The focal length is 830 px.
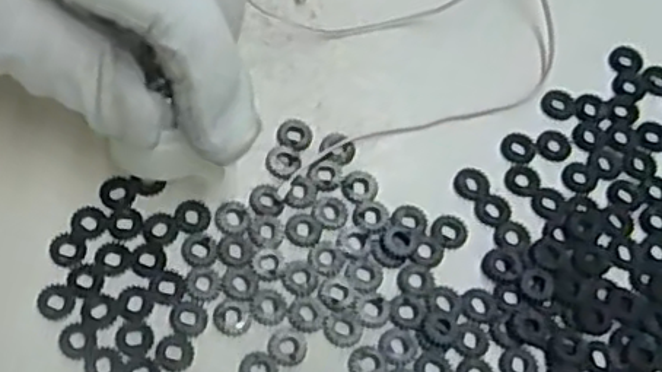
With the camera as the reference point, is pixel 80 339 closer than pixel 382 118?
Yes

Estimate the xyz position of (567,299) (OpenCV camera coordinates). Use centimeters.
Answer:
(6.7, 3.3, 25.1)

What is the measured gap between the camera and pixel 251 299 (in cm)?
23.5

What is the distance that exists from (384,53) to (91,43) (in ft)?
0.345

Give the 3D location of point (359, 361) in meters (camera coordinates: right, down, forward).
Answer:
(0.007, 0.049, 0.234)

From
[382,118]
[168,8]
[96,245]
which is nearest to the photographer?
[168,8]

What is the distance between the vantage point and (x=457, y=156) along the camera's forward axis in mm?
269

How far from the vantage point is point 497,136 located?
0.902ft

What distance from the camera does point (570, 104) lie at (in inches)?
11.25

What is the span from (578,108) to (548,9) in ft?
0.124

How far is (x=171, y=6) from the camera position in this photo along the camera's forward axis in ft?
0.663

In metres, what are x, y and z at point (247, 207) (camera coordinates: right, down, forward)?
(-0.025, 0.007, 0.248)

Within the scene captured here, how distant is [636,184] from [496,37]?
6.4cm

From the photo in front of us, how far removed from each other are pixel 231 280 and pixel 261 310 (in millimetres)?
12

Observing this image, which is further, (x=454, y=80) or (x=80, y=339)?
(x=454, y=80)

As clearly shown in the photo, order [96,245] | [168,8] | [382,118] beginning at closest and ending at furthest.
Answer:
[168,8] < [96,245] < [382,118]

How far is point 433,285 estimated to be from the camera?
0.248 meters

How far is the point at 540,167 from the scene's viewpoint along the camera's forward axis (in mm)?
274

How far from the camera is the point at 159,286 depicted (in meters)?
0.231

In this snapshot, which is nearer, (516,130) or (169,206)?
(169,206)

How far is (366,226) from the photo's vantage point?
0.252 meters

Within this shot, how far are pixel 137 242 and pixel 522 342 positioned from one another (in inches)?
4.46

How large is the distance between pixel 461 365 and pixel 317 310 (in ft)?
0.141
